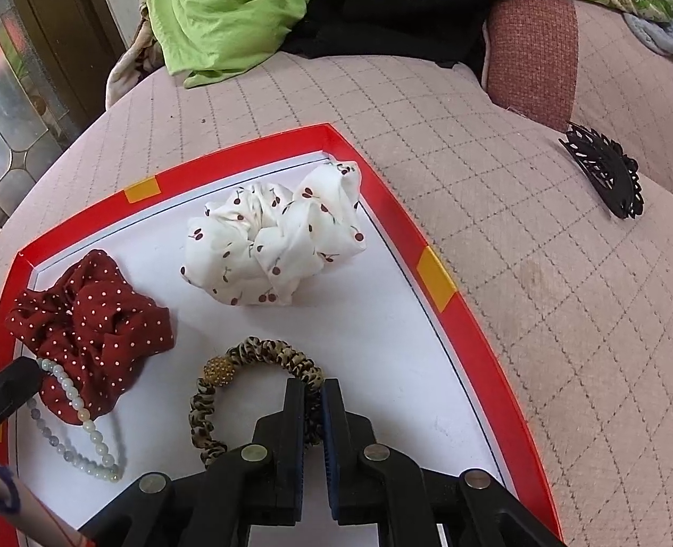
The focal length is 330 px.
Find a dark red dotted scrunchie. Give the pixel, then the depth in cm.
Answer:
[94,320], 11.8 cm

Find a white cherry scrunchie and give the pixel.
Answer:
[275, 245]

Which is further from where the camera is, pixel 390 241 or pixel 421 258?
pixel 390 241

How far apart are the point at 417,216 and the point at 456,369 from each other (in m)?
0.10

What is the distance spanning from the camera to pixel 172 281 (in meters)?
0.17

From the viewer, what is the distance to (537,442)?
0.12 meters

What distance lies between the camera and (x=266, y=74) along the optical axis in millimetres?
318

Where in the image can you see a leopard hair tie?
(254,357)

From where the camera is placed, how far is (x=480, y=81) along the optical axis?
1.113 ft

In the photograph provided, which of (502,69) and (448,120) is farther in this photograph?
(502,69)

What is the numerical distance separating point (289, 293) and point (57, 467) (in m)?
0.16

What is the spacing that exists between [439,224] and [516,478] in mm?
143

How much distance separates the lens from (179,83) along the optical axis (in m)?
0.35

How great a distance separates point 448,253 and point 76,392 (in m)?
0.20

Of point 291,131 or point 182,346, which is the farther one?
point 291,131

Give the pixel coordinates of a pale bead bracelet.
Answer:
[84,437]

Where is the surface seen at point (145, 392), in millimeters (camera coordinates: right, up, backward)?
(-89, -55, -127)

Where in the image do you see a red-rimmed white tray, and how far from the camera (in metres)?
(440, 277), 0.131 metres

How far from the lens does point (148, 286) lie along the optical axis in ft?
0.54

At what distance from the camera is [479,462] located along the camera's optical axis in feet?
0.35

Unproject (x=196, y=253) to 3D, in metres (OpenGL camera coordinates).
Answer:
(-0.060, 0.010, -0.131)

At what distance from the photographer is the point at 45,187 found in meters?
0.28
